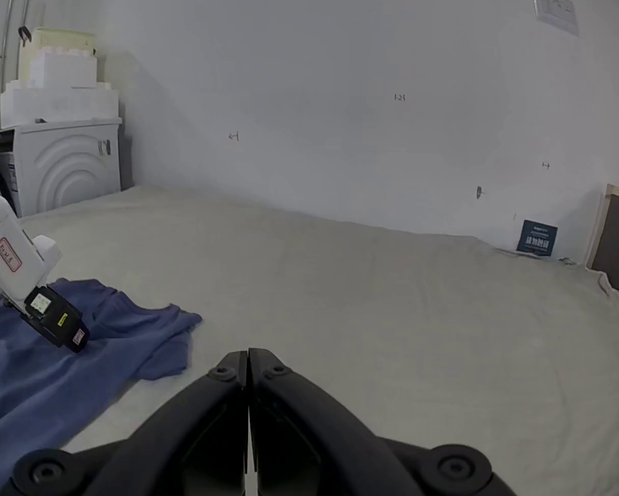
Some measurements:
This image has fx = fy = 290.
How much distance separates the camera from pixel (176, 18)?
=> 95.3 cm
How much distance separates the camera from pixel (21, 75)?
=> 71.5 cm
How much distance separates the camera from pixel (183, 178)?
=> 123.7 cm
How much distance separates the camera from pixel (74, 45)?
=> 82.9 cm
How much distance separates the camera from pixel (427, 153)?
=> 95.5 cm
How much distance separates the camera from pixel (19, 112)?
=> 59.5 cm
